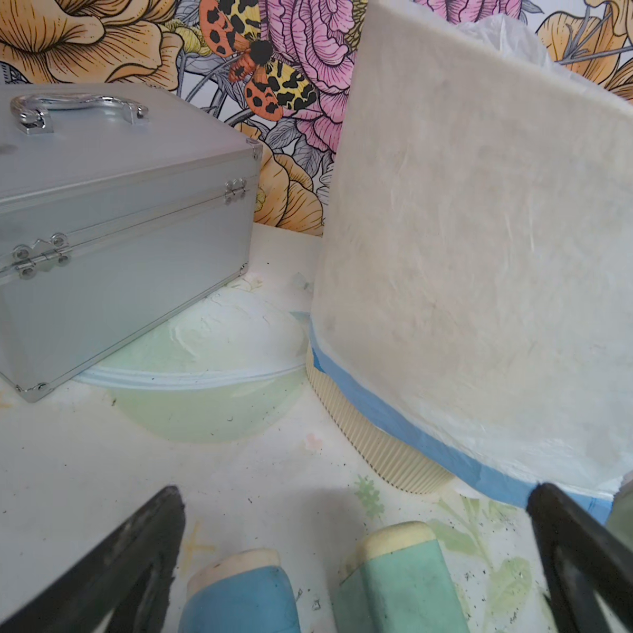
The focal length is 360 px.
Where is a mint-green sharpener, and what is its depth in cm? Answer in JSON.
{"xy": [396, 594], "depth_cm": 19.5}
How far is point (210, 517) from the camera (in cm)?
26.4
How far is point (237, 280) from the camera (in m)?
0.457
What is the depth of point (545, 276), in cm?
16.4
